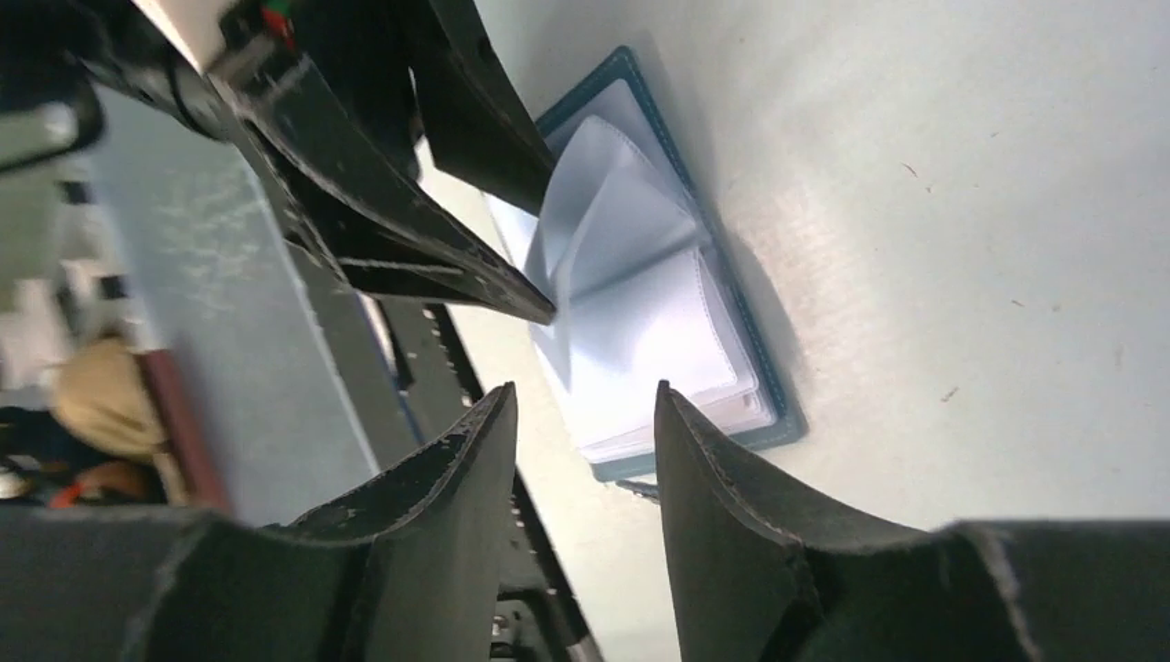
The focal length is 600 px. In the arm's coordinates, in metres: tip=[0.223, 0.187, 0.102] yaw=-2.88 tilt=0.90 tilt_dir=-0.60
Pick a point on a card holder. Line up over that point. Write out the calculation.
Card holder: pixel (664, 344)
Spot straight below the gripper: (725, 335)
Offset right in the picture ≈ -0.025 m
Offset up in the picture ≈ -0.008 m
Picture right, in the arm's axes = (cos(yaw), sin(yaw)) = (cos(-2.88), sin(-2.88)) = (-0.966, -0.259)
Picture up, in the arm's axes = (-sin(yaw), cos(yaw)) = (0.259, -0.966)
Move = offset right × picture right + offset up × picture up = -0.025 × (-0.966, -0.259) + (-0.008) × (0.259, -0.966) = (0.022, 0.014) m
New position = tip + move = (0.223, 0.187) + (0.022, 0.014) = (0.245, 0.201) m
Distance to move = √(0.022² + 0.014²) = 0.026 m
Lined up to begin with (within 0.02 m)? 0.026 ≥ 0.02, so no
